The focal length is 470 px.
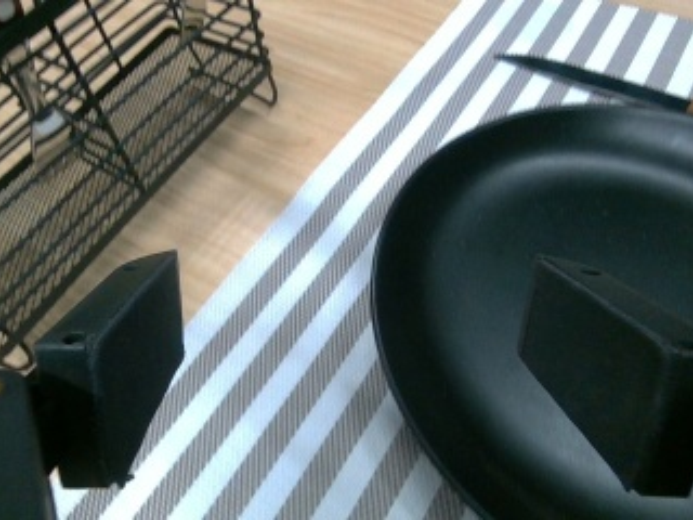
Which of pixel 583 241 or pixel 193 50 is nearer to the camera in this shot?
pixel 583 241

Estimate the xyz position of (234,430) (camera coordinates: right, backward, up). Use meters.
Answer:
(-0.046, -0.191, -0.070)

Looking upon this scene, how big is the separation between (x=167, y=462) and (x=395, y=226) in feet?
0.45

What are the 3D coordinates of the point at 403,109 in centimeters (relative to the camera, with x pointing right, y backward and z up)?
(3.3, -28.4, 9.0)

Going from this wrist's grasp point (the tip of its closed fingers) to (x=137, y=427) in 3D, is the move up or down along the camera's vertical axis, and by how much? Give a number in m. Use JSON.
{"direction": "down", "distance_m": 0.021}

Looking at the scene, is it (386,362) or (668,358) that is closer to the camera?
(668,358)

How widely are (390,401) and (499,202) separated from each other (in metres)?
0.11

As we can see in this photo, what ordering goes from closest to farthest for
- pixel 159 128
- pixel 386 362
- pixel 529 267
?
pixel 386 362, pixel 529 267, pixel 159 128

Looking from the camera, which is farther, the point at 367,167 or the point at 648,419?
the point at 367,167

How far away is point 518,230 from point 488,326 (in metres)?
0.05

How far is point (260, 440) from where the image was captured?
189 mm

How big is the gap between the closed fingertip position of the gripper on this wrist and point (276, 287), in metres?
0.12

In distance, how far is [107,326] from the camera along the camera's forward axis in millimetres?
66

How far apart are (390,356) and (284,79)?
0.674ft

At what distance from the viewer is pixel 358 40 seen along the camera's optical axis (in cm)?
32.0

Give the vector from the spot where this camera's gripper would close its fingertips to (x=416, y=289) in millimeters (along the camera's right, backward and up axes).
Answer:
(31, -93, -6)

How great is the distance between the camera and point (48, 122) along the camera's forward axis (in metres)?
0.19

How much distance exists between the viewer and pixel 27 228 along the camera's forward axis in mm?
242

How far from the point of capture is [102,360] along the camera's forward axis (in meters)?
0.06

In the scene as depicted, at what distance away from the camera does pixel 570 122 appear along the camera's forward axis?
242 millimetres

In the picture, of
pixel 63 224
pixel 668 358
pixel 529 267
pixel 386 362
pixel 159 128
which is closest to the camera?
pixel 668 358

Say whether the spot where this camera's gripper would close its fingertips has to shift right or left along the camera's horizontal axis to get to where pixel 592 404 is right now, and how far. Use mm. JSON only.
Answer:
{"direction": "right", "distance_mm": 43}

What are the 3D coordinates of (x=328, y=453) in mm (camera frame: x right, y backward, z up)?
(-8, -186, -77)

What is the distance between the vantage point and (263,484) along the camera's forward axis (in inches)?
7.12

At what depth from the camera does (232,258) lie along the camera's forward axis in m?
0.23

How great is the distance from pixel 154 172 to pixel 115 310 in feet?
0.70

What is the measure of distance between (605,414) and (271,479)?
13.8 cm
